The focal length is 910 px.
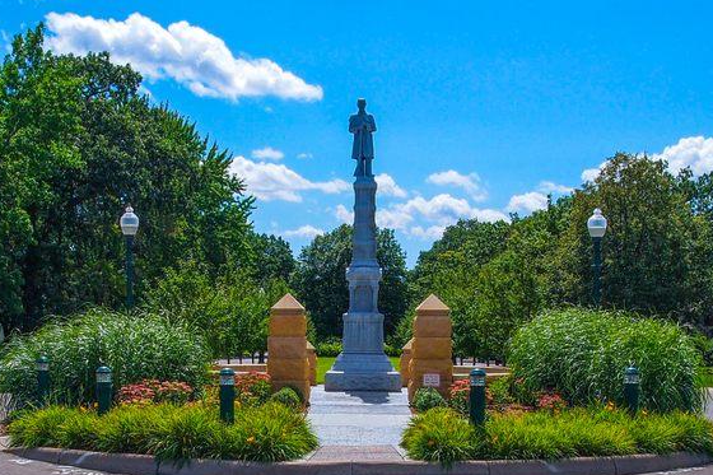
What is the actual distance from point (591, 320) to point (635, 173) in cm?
2650

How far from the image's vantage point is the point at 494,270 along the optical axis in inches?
1461

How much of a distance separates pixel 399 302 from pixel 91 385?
2165 inches

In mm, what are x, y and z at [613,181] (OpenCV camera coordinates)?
(11283, -2464, 39741)

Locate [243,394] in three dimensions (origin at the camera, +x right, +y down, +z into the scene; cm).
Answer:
(-186, 259, 1497)

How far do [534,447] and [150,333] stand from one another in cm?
686

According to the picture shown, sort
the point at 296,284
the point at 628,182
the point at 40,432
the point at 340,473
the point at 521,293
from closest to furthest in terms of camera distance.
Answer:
the point at 340,473 → the point at 40,432 → the point at 521,293 → the point at 628,182 → the point at 296,284

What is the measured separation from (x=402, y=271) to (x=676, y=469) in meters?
57.7

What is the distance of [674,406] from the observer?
13.2 metres

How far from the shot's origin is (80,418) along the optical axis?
1147 cm

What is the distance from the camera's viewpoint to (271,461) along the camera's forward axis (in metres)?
9.95

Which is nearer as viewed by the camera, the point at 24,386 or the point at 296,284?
the point at 24,386

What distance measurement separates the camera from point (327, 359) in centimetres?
5288

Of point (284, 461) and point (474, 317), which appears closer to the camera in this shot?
point (284, 461)

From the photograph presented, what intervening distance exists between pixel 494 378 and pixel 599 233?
3.40 m

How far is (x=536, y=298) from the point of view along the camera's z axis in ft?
96.5

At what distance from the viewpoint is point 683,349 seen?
542 inches

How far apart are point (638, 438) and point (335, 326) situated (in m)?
56.8

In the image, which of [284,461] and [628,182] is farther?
[628,182]

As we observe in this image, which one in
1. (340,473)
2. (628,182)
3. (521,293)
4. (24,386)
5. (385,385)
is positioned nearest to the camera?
(340,473)

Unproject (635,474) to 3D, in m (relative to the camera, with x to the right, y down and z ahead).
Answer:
(3.24, 2.75, 10.49)

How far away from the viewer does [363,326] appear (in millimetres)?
22414

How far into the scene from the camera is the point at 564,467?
402 inches
